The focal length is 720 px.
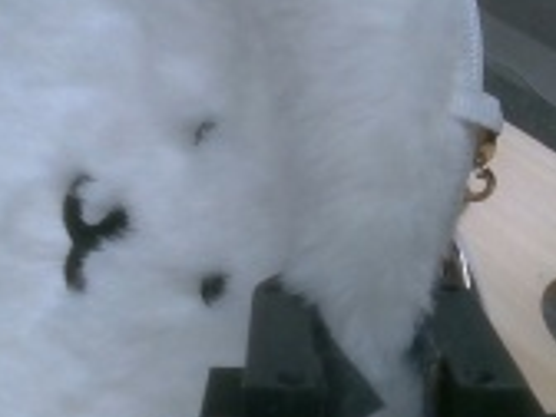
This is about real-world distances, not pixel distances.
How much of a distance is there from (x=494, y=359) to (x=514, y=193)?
10.38 inches

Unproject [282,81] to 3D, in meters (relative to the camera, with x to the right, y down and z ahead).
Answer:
(0.001, -0.016, 0.095)

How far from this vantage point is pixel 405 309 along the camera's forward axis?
87 millimetres

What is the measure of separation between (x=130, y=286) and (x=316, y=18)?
0.050 metres

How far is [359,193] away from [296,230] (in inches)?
0.42

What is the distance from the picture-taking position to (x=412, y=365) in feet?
0.282

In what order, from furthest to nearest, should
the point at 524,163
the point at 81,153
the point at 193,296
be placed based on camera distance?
the point at 524,163
the point at 81,153
the point at 193,296

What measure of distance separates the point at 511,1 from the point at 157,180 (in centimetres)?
183.2

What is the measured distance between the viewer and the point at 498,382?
0.253ft

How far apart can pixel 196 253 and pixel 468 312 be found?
0.132 feet

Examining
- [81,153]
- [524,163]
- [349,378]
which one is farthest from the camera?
[524,163]

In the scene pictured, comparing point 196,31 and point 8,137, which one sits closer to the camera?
point 196,31

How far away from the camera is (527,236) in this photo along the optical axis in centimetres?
31.4

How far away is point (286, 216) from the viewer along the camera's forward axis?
0.096 meters

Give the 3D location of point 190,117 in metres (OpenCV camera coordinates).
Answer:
(-0.013, -0.013, 0.111)

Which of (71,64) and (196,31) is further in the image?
(71,64)

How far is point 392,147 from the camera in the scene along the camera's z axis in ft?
0.284

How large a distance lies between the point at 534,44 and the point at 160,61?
1700mm

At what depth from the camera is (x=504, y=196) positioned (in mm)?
328

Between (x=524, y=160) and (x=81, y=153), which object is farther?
(x=524, y=160)

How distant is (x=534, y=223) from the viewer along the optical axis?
0.320 m

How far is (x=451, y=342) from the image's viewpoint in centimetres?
8.5

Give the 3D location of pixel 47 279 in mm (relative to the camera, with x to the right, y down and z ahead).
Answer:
(-42, 13, 131)
